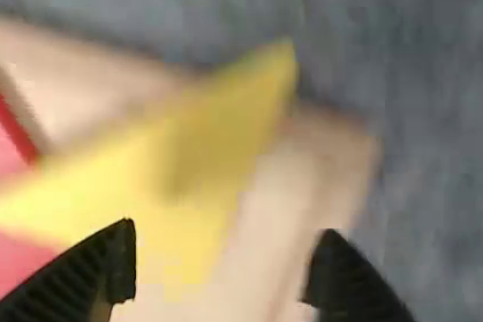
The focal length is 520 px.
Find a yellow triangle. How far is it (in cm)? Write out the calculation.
Location: (172, 169)
Edges: (127, 122), (205, 277)
Span in pixels = √((205 - 127)² + (277 - 122)²) = 174 px
Physical span ≈ 5.5 cm
Depth = focal length × physical span / span in pixels = 520 × 5.5 / 174 = 16.4 cm
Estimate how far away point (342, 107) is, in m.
0.15
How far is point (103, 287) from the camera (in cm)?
10.7
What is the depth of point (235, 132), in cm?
14.6
